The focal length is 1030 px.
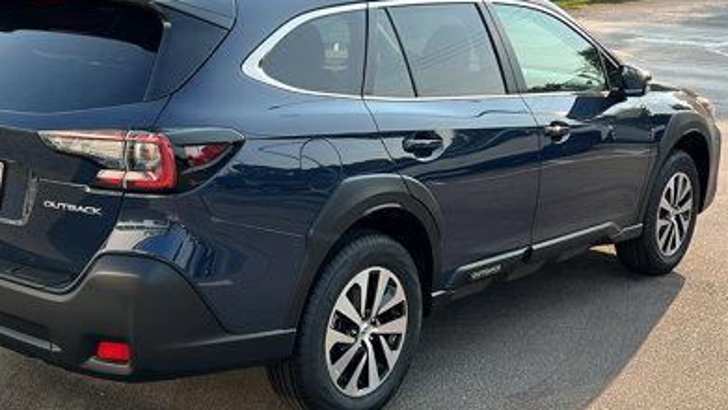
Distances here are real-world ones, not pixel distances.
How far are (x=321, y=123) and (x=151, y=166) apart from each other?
0.70 metres

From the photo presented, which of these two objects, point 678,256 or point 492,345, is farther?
point 678,256

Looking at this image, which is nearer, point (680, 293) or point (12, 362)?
point (12, 362)

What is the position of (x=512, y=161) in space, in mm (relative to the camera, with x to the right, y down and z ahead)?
(657, -194, 4576)

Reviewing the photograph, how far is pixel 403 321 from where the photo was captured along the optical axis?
13.6 feet

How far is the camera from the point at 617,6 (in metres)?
38.2

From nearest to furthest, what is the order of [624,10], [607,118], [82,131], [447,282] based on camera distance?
[82,131] → [447,282] → [607,118] → [624,10]

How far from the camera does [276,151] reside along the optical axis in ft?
11.5

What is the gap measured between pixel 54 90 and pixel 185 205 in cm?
69

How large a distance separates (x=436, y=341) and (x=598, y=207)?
1.11 m

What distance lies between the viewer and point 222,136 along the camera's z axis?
336 centimetres

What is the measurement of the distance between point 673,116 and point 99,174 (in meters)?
3.60

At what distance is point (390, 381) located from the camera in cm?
415

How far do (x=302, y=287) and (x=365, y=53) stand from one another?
3.31ft

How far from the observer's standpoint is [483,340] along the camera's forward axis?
4.99 m

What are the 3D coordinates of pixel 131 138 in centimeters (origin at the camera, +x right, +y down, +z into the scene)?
(-74, -21, 324)

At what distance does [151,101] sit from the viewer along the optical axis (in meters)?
3.33

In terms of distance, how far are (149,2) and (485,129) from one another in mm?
1589

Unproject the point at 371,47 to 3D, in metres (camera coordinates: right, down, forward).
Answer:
(0.03, -0.63, 4.09)

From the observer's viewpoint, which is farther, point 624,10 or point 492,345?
point 624,10

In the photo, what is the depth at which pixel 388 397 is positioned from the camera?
13.6 ft

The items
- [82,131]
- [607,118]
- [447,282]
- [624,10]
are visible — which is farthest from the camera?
[624,10]

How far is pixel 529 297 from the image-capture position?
18.6ft
